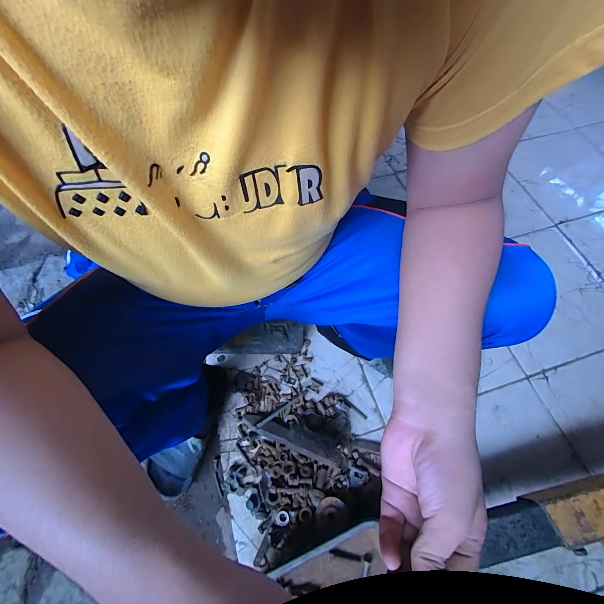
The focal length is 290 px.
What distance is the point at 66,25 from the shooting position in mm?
126

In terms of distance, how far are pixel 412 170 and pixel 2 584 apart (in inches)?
39.76

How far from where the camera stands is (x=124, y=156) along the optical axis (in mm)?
169

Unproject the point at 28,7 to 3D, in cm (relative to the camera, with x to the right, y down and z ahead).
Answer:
(-11.2, -12.0, 12.0)

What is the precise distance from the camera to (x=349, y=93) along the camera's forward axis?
0.554 feet

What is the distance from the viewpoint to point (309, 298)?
469mm

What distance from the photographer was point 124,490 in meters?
0.205

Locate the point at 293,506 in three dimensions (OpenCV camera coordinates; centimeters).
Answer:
(-1.8, 43.9, 63.0)

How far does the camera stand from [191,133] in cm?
17.6

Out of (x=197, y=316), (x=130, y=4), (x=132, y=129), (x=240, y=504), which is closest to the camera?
(x=130, y=4)

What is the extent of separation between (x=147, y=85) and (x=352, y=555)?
791 millimetres

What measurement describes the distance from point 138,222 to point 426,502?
0.997 feet

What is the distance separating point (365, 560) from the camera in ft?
1.944

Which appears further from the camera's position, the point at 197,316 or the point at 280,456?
the point at 280,456

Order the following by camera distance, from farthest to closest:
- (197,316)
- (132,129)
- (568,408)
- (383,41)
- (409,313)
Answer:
(568,408) > (197,316) > (409,313) > (132,129) > (383,41)

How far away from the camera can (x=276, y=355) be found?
0.800 metres

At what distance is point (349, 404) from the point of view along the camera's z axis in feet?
2.418

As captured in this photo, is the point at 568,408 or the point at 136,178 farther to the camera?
the point at 568,408

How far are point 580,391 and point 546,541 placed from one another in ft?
1.369

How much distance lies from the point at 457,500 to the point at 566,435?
0.723 m

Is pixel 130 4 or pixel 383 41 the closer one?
pixel 130 4

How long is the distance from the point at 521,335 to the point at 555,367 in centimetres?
56.1

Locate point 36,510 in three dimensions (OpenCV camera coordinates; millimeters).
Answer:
(-169, 132, 186)
